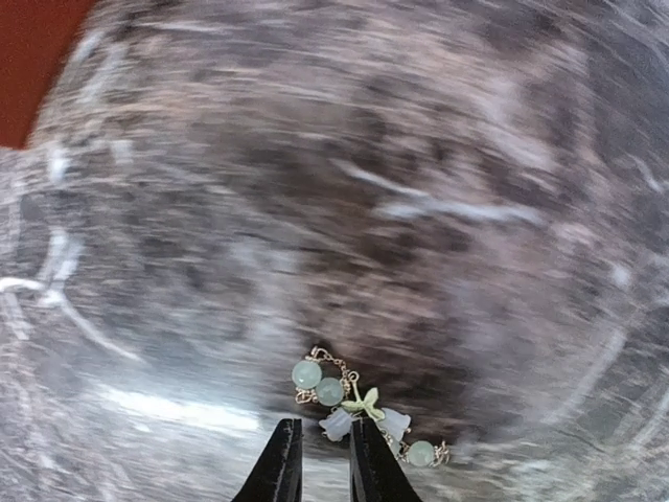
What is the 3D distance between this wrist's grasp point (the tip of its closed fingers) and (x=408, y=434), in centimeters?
2.6

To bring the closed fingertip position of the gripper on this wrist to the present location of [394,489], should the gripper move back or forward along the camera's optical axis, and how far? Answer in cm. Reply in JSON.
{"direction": "back", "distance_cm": 3.4}

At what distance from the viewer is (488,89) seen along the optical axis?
89 mm

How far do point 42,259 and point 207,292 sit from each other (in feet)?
0.23

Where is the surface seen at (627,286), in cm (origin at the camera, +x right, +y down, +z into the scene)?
(10.1, 1.2, 9.0)

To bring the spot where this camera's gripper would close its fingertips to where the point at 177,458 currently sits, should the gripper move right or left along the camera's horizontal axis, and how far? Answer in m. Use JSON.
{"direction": "left", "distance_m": 0.053}

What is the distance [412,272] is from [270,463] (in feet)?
0.20

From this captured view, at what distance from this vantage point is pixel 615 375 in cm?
9.2

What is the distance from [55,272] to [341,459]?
118mm

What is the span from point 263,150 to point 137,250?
0.05 m

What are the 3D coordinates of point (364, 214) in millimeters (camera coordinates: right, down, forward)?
(11, -10, 95)

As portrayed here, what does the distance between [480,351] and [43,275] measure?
152mm

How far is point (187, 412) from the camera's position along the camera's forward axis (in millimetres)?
104

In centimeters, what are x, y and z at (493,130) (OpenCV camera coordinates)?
(4.8, -3.4, 9.0)

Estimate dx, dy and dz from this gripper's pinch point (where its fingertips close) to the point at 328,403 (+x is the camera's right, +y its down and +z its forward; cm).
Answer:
(0.1, -0.7, 0.6)

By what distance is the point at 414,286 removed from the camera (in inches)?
3.76

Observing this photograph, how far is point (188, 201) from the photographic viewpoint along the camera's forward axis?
0.323ft

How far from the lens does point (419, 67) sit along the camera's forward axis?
0.09 m

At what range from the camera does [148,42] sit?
95 mm

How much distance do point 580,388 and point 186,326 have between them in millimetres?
131

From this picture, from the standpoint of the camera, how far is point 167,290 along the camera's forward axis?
101mm

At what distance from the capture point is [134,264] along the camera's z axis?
101 mm
